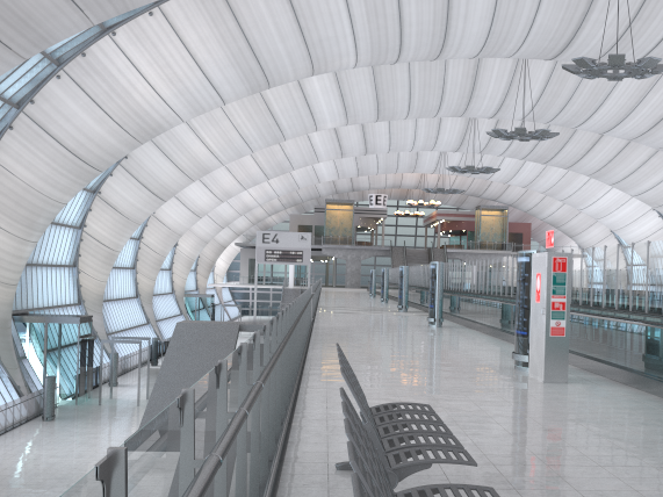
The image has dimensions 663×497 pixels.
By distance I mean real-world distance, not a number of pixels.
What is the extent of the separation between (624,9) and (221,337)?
24.1 meters

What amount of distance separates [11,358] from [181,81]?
1417cm

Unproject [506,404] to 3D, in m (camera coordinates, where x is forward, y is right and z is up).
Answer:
(11.45, 1.97, -1.76)

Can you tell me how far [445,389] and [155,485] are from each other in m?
10.7

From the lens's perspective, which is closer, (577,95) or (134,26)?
(134,26)

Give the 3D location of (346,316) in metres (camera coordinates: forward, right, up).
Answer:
(35.57, 0.53, -2.34)

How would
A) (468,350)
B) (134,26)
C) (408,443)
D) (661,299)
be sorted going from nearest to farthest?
(408,443), (661,299), (468,350), (134,26)

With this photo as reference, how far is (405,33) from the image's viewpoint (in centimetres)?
4345

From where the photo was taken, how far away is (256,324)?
28305mm

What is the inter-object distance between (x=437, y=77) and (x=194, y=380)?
1493 inches

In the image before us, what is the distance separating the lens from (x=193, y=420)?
2.85 m

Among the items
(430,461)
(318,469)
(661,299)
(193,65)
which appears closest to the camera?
(430,461)

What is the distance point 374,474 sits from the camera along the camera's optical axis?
132 inches

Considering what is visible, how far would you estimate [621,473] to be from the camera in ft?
24.3

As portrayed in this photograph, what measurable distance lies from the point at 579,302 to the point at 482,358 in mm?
5733

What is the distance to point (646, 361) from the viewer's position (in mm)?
13462

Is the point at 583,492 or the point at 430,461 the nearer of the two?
the point at 430,461

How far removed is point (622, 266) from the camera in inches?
782

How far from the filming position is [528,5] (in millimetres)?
41796

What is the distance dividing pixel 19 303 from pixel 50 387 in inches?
329

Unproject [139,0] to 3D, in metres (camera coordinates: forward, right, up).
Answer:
(29.06, -5.21, 6.79)

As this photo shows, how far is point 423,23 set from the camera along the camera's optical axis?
4280 cm

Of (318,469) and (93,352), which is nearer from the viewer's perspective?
(318,469)
